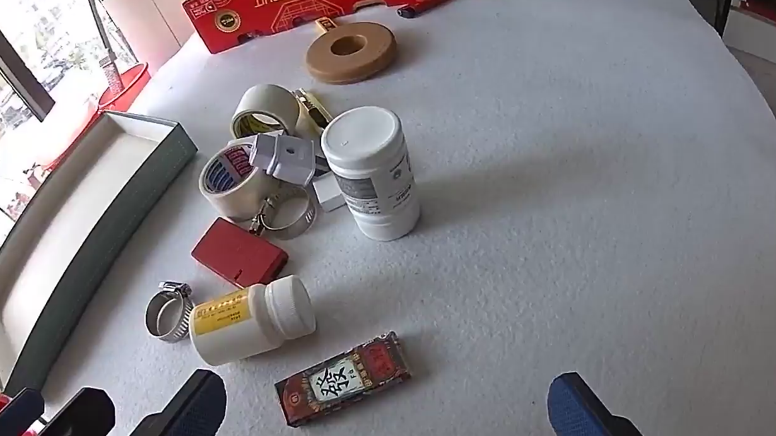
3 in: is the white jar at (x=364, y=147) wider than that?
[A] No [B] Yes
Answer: [A]
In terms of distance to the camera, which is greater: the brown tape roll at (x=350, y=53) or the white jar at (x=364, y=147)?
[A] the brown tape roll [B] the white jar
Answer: [A]
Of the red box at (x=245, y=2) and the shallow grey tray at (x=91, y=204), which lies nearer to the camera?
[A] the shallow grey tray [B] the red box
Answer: [A]
